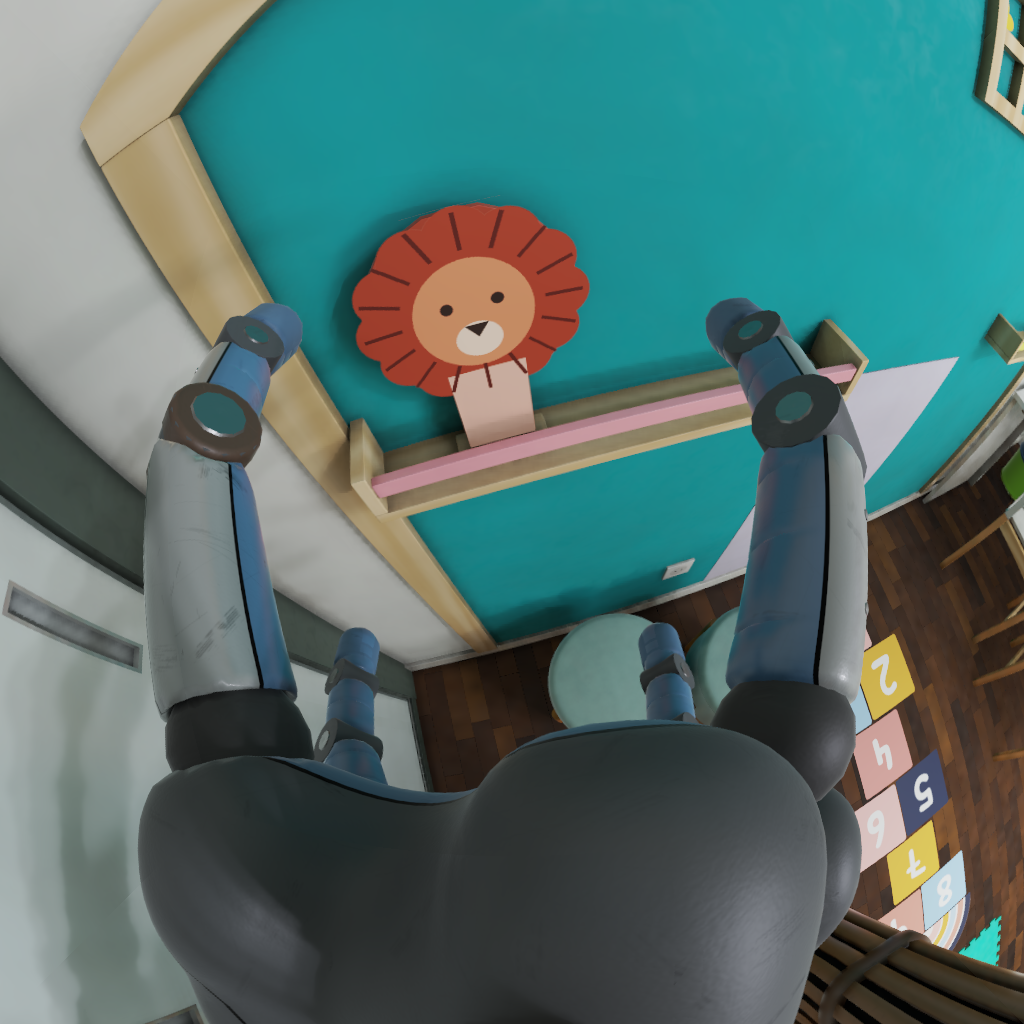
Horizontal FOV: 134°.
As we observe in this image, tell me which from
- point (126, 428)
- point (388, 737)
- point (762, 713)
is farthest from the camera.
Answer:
point (388, 737)

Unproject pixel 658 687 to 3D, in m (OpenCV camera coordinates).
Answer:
(0.064, 0.077, 0.174)

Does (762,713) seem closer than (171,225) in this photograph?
Yes

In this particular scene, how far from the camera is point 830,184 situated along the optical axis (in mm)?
278

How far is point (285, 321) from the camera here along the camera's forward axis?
0.376 feet

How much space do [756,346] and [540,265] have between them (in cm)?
25.8

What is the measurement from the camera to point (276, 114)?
0.579 ft

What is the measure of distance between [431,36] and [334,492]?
479 millimetres

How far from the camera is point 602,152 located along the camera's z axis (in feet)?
0.844

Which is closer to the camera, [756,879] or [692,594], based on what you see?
[756,879]

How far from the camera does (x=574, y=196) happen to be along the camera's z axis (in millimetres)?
289

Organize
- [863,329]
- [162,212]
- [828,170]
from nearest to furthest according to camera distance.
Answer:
1. [162,212]
2. [828,170]
3. [863,329]

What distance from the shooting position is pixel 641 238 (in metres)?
0.332

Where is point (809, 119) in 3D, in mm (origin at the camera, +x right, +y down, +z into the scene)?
(275, -362, 218)

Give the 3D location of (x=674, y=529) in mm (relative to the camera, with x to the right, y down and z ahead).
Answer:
(352, 38, 905)

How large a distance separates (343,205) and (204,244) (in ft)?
0.360

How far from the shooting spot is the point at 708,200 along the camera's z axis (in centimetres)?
30.1

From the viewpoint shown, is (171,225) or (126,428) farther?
(126,428)

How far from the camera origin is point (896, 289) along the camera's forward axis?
0.407 meters

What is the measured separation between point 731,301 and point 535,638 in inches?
51.80

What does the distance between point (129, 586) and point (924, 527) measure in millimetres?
2480

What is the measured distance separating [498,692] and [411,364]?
1191mm

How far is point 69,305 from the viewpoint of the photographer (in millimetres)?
213
